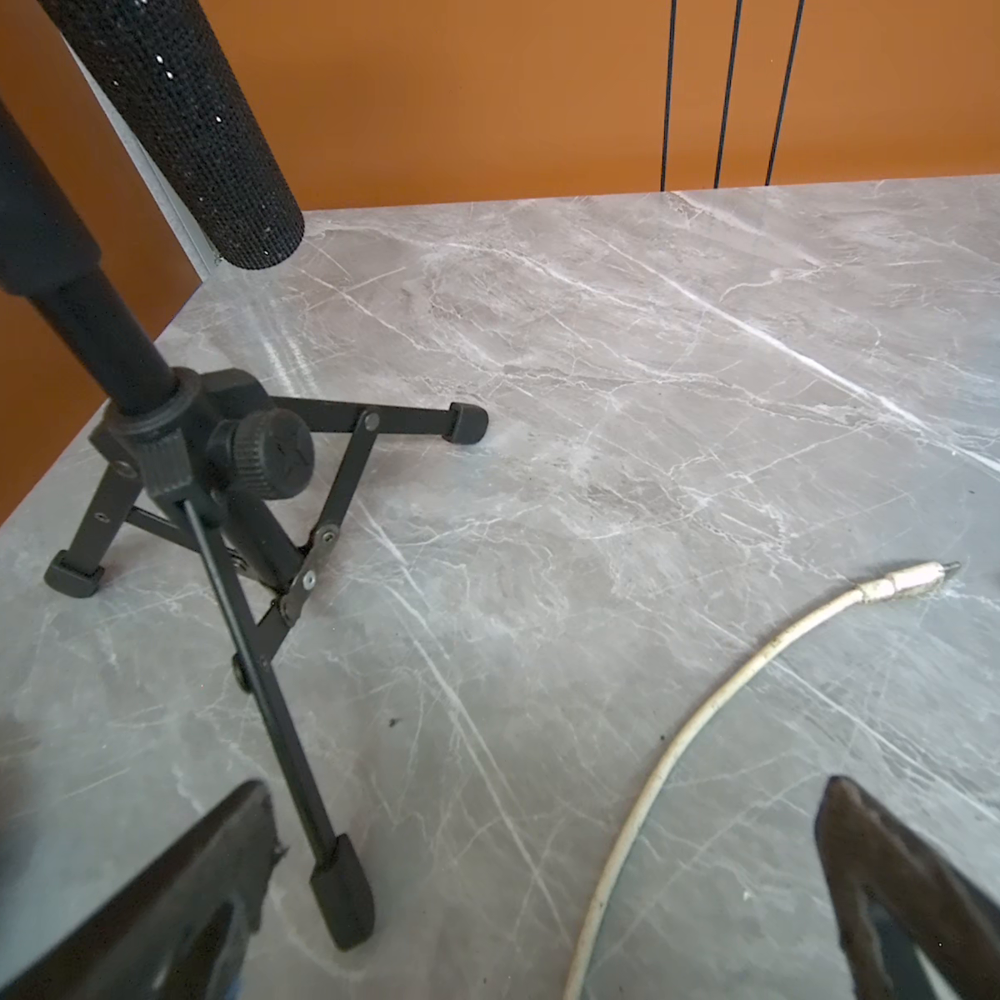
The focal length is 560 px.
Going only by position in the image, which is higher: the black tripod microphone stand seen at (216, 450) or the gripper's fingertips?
The black tripod microphone stand seen at (216, 450) is higher in the image.
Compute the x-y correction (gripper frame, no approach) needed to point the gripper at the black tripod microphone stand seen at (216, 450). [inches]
The sideways and vertical offset from the gripper's axis to the black tripod microphone stand seen at (216, 450) is 3.1 in to the left and 1.4 in up.
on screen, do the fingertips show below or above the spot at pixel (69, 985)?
The fingertips appear above the spot at pixel (69, 985) in the image.
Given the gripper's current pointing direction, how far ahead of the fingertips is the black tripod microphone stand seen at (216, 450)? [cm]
The black tripod microphone stand seen at (216, 450): 6.1 cm.
